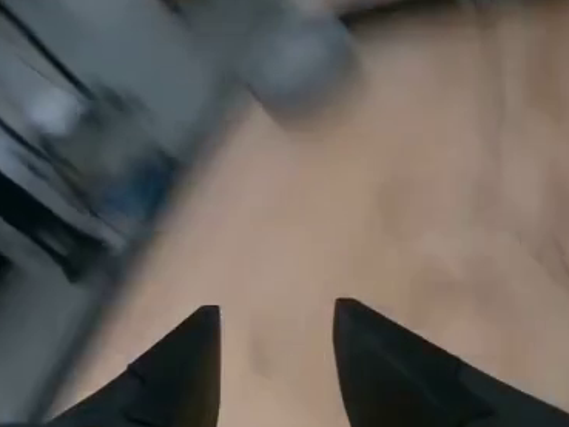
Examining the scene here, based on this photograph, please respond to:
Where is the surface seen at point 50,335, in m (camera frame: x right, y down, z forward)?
(-0.946, 0.491, 1.900)

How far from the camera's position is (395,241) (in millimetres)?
449

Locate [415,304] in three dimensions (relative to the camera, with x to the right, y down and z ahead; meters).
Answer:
(0.102, 0.072, 0.402)

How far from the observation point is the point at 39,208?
1841mm

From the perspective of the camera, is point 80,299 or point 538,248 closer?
point 538,248

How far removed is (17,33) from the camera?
2492 mm

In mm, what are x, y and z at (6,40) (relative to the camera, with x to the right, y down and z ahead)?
(-1428, -892, 2466)

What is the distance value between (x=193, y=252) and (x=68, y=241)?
1600mm

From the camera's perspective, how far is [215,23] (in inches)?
113.64

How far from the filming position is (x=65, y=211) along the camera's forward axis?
7.902ft

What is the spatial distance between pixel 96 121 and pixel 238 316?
2.645 m

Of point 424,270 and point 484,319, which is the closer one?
point 484,319

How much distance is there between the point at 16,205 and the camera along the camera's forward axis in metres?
1.766

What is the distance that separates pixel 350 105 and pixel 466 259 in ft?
0.845

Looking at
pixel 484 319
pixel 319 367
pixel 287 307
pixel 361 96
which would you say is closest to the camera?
pixel 484 319

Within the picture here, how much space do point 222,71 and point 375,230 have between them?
2.182 metres

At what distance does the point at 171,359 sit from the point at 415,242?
386mm

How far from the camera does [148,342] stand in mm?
514

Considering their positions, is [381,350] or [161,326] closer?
[381,350]

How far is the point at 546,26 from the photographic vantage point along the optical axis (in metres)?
0.523

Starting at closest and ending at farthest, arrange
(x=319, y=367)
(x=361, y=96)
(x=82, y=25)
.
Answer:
(x=319, y=367) < (x=361, y=96) < (x=82, y=25)

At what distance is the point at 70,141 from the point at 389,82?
250.8 cm

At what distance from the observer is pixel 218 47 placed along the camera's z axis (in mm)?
2681
